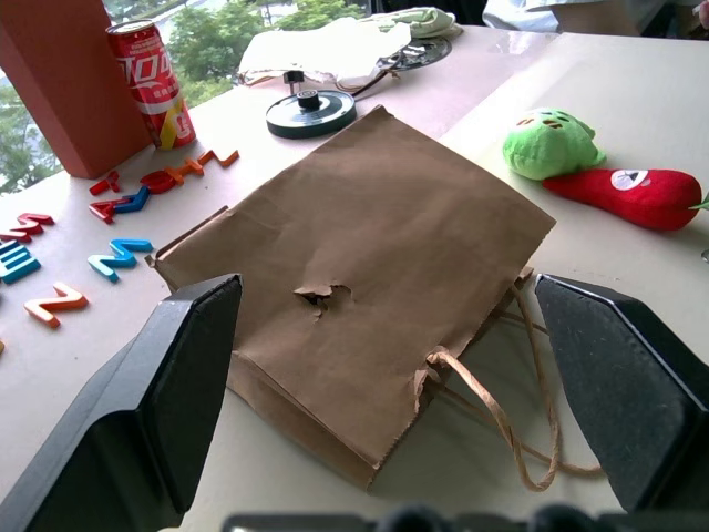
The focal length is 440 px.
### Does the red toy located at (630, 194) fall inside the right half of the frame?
Yes.

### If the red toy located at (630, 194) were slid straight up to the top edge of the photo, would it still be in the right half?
Yes.

